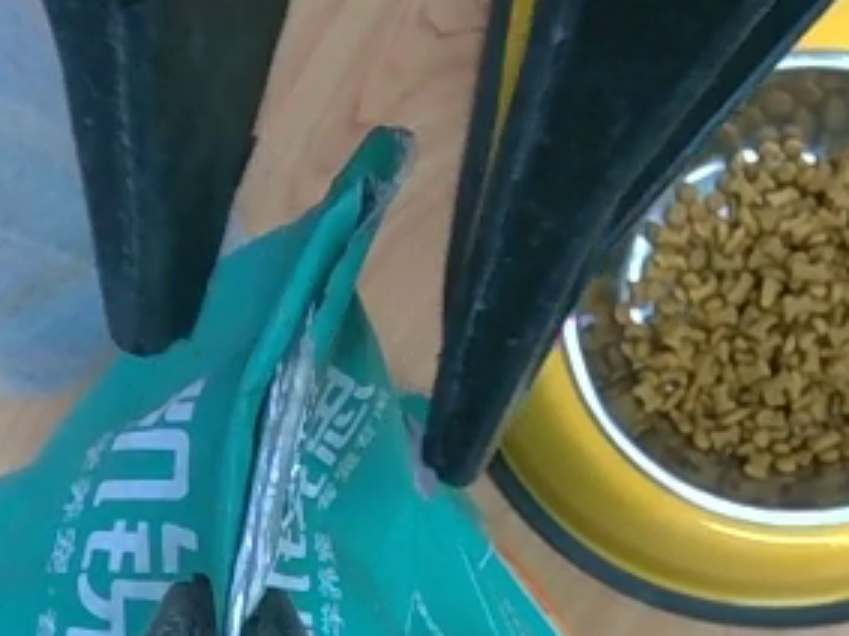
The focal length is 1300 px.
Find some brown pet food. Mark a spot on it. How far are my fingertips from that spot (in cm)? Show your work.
Where the fingertips would meet: at (230, 612), depth ≈ 14.9 cm
Brown pet food: at (778, 349), depth ≈ 40.9 cm
Forward = object depth - fingertip depth = 40.9 - 14.9 = 26.0 cm
Right of the fingertips ≈ 17.1 cm
Down from the fingertips ≈ -5.3 cm
Straight-line distance = √(forward² + right² + down²) = √(26.0² + 17.1² + (-5.3)²) = 31.6 cm
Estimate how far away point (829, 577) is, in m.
0.411
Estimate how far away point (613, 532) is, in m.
0.420
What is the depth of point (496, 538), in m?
0.449
